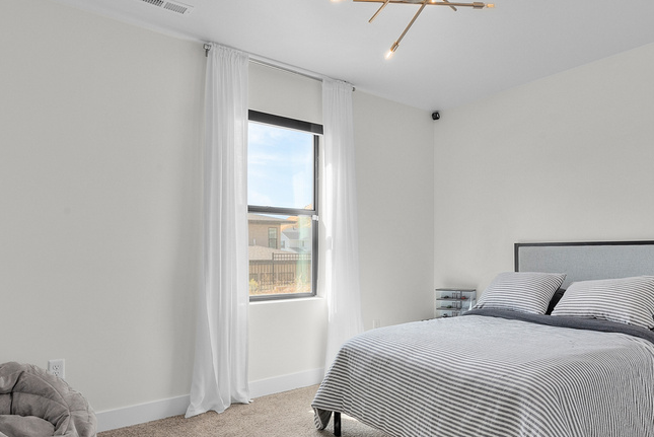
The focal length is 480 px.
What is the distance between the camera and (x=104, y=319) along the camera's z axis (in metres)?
3.15

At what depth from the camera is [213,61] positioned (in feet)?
11.7

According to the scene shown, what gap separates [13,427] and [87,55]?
2.16 m

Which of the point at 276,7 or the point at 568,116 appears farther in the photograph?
the point at 568,116

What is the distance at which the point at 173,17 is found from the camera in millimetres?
3298

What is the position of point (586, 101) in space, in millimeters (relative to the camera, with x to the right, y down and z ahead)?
(2087, -932, 3682)

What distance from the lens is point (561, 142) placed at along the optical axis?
3858 mm

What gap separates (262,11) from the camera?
10.3ft

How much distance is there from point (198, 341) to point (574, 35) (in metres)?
3.37

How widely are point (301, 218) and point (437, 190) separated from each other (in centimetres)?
164

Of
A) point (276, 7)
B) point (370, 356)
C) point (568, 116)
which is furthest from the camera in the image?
point (568, 116)

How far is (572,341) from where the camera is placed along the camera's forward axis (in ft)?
7.82

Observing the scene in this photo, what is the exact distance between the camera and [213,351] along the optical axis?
337 cm

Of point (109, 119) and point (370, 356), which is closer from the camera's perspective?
point (370, 356)

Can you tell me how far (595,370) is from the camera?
196 cm

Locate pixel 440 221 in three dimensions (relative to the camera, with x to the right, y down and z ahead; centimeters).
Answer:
(121, 4, 491)

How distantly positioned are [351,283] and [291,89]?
1691 mm

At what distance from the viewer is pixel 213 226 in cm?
346

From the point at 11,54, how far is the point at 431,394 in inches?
117

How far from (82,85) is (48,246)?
101 centimetres

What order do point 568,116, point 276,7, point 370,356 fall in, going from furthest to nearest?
point 568,116
point 276,7
point 370,356

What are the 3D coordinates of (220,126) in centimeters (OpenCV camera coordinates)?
(-74, -65, 357)

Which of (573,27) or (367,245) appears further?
(367,245)
